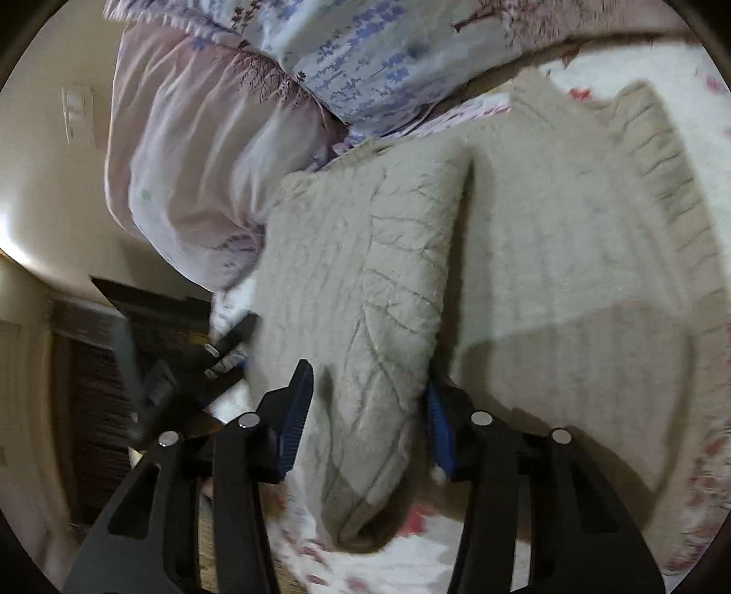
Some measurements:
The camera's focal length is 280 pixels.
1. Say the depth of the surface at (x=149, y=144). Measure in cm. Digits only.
21.1
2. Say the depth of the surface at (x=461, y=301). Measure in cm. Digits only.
12.2
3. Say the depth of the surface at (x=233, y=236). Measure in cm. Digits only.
37.5
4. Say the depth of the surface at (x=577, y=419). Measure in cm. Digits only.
6.9
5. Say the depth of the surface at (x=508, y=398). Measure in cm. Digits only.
9.4
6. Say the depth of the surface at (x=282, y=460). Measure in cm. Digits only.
6.8
